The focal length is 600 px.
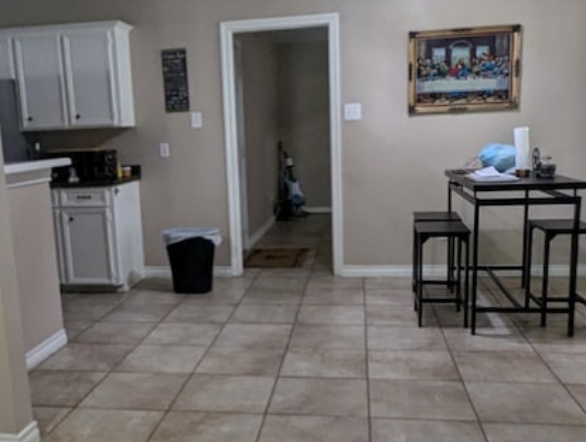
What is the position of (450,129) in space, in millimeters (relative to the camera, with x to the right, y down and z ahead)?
(1139, -662, 4498)

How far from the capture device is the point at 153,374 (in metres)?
2.88

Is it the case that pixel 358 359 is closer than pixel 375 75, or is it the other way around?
pixel 358 359

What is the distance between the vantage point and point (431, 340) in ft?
10.8

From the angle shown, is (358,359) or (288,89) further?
(288,89)

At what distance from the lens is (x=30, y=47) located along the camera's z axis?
4.49 meters

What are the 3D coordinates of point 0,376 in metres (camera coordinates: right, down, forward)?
(-1.07, 0.57, 2.10)

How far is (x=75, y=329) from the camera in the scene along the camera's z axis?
358 centimetres

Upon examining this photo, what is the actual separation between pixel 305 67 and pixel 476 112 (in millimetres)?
4020

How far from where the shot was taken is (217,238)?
14.5 ft

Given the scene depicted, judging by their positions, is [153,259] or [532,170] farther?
[153,259]

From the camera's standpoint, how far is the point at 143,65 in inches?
184

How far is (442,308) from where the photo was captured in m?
3.88

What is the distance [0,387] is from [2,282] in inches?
15.6

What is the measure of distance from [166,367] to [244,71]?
3.77m

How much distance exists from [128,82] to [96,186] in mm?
927

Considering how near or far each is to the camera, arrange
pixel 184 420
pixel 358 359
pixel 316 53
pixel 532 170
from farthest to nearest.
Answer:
pixel 316 53 > pixel 532 170 > pixel 358 359 > pixel 184 420

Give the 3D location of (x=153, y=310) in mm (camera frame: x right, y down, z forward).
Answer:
(-938, 605, 3945)

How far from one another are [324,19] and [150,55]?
1.37 m

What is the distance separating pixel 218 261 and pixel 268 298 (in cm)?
84

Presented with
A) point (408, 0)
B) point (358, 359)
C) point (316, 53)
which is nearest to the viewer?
point (358, 359)

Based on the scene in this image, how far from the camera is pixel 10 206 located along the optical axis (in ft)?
9.16

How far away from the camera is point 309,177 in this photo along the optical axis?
326 inches
